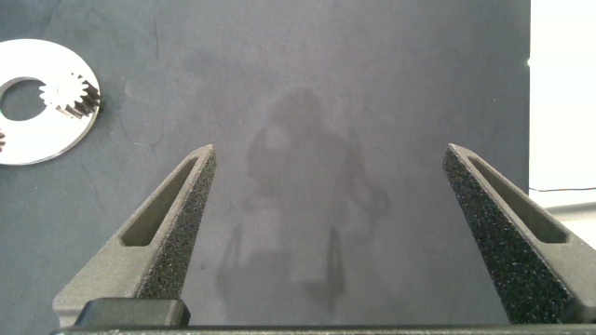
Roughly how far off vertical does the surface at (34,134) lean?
88 degrees

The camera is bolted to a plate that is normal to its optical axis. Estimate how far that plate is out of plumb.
75 degrees

